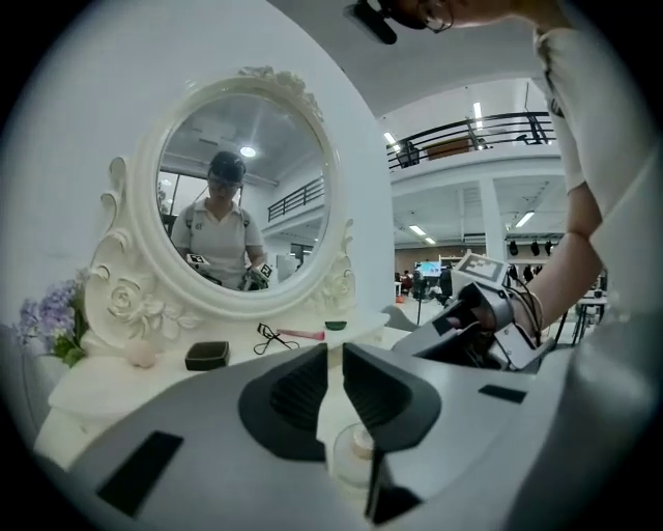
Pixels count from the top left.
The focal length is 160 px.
(1) Report the depth value at the spot at pixel <317, 124>. Use a full sentence.
Solution: Along the camera's viewing axis, the spot at pixel <317, 124> is 40.1 centimetres out.
(2) Looking at this photo, what's the depth of the spot at pixel <356, 190>? Use a full sentence.
Solution: Looking through the camera, the spot at pixel <356, 190> is about 57.4 centimetres away.
(3) Is the spot at pixel <385, 244> nearer the camera than the spot at pixel <344, 138>, or is it the reverse? Use a full sentence.
Solution: Weighing the spot at pixel <385, 244> against the spot at pixel <344, 138> for camera distance, the nearer is the spot at pixel <344, 138>.
(4) What's the z-distance of the spot at pixel <392, 285> from the camera? Use a full sentence.
Solution: The distance from the camera to the spot at pixel <392, 285> is 84.2 centimetres.
(5) How far back from the lens is the spot at pixel <298, 332>? Use a full sentence.
Solution: Relative to the camera, the spot at pixel <298, 332> sits at a depth of 31.6 centimetres.
(6) Find the depth of the spot at pixel <338, 286>. Use a full sentence.
Solution: The distance from the camera to the spot at pixel <338, 286> is 46.4 centimetres.
